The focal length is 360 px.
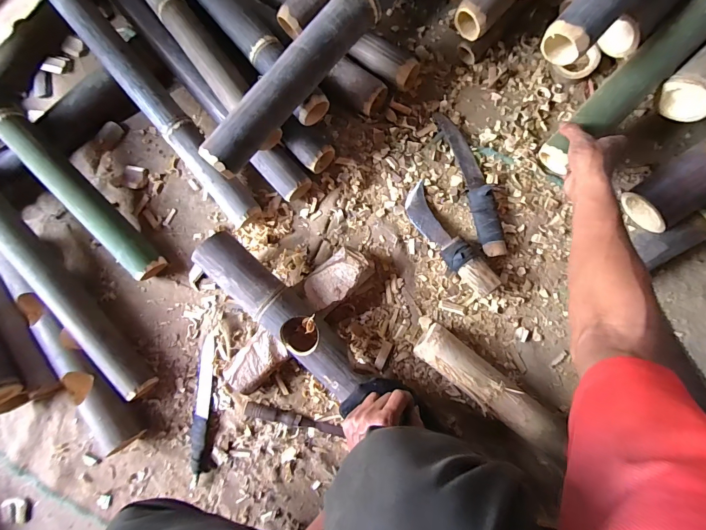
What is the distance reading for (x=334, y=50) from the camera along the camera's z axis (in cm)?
55.8

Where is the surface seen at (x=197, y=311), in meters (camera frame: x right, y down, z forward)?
(-0.311, 0.093, 0.718)

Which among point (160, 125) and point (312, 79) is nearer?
point (312, 79)

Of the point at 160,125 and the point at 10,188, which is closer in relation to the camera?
the point at 160,125

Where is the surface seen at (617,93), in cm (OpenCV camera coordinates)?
(40.4, -26.1, 54.8)

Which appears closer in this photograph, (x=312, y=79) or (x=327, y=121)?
(x=312, y=79)

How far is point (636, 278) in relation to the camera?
1.229ft

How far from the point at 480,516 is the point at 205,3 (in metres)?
0.838

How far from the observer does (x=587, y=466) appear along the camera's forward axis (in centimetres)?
24.4

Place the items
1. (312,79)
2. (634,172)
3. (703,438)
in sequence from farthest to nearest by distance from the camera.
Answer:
1. (634,172)
2. (312,79)
3. (703,438)

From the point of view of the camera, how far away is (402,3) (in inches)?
28.12

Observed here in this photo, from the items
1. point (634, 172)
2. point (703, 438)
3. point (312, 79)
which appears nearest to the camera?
point (703, 438)

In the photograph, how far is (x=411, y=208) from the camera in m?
0.679

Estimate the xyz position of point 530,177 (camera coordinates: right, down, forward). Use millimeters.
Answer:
(322, -158, 653)

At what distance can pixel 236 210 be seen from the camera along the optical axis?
0.663 m

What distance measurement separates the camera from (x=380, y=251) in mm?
682

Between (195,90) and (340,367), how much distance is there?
583 millimetres

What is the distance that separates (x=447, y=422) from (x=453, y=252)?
30.1 cm

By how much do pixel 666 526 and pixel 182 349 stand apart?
2.394 ft

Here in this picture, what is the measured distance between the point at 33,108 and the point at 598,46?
117.3cm

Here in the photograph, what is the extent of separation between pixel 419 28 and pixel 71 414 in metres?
1.035

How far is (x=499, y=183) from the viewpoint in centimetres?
65.6

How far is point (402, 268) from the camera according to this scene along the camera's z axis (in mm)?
677
